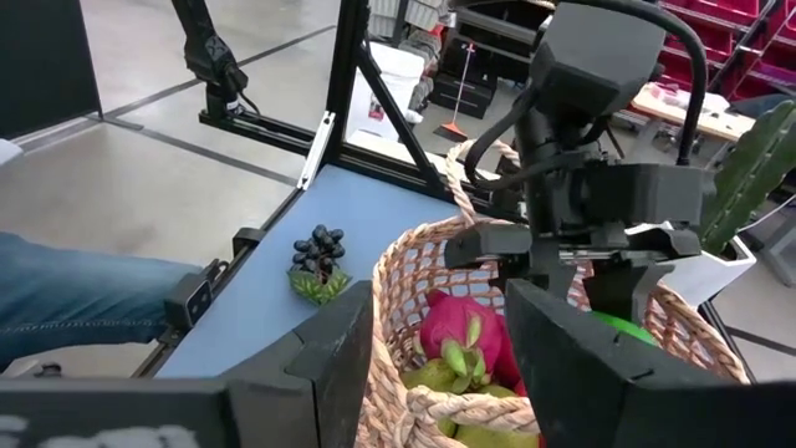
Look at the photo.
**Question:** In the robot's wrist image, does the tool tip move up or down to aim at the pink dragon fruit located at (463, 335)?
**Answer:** down

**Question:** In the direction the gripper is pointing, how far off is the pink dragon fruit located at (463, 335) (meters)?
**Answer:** 0.231

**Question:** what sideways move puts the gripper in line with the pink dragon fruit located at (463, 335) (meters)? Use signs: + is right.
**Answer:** 0.050

